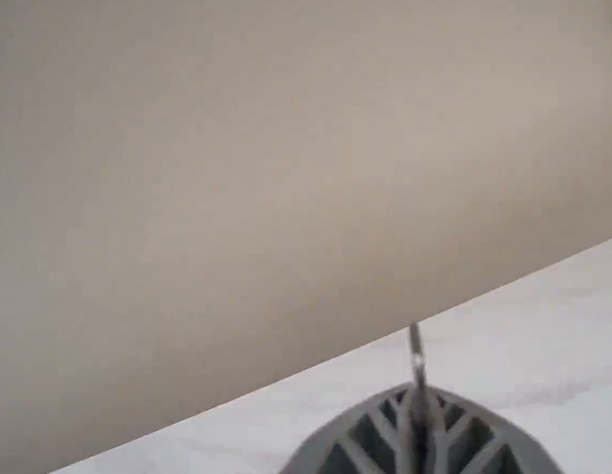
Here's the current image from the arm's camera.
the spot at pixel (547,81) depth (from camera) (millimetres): 918
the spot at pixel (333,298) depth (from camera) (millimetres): 949
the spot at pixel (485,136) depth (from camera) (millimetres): 927
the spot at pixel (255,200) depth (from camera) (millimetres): 929
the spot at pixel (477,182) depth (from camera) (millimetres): 935
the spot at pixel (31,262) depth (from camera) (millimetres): 927
